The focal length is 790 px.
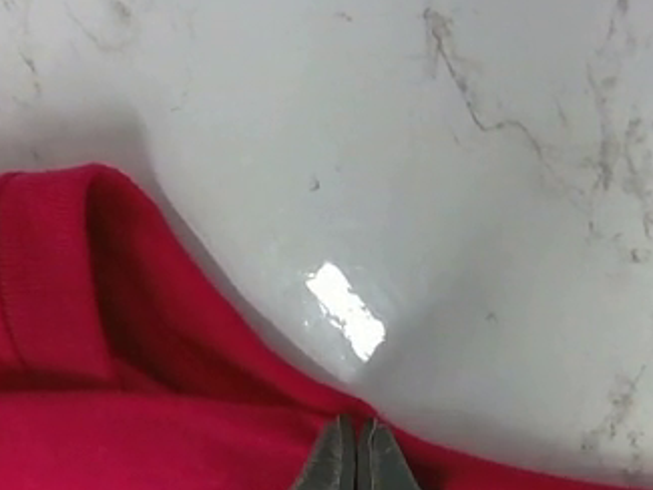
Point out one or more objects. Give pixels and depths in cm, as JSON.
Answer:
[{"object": "hem", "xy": [47, 284], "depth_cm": 14.7}]

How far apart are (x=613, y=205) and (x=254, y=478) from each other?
82 mm

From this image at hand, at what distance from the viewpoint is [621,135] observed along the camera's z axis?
0.125 m

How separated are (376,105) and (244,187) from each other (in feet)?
0.095

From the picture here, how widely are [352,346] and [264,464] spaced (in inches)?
1.11

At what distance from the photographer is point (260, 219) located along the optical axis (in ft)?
0.481

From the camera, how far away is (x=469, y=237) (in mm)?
136

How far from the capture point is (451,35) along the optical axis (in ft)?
0.423

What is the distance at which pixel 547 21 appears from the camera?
0.407ft

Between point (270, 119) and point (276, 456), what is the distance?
62mm

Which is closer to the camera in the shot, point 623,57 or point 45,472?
point 623,57

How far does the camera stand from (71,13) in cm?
14.8

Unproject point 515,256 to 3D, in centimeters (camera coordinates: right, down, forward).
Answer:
(3.3, 0.2, 13.4)

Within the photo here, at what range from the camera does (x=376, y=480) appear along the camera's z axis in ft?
0.356

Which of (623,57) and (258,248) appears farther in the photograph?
(258,248)

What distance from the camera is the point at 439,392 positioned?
144 mm

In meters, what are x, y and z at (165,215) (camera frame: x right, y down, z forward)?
(-0.030, -0.005, 0.152)
